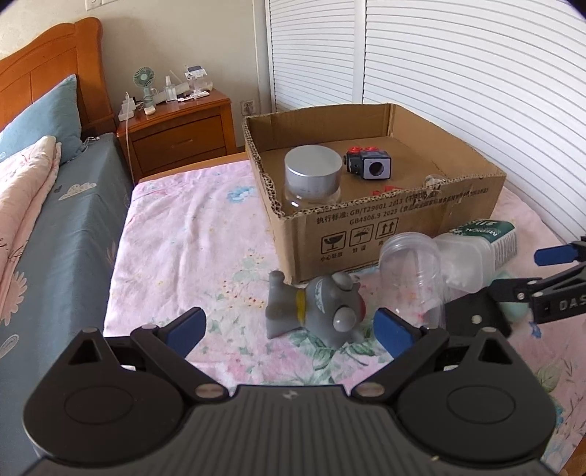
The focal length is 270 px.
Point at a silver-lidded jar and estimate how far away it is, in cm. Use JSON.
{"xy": [312, 167], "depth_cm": 17.4}
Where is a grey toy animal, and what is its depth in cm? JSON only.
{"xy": [330, 308], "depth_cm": 17.2}
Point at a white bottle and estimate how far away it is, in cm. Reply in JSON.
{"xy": [477, 248], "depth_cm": 17.4}
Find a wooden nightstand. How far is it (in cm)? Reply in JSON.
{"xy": [186, 133], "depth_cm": 96.8}
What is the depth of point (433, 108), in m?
0.528
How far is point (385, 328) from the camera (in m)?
0.121
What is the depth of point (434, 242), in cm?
21.5
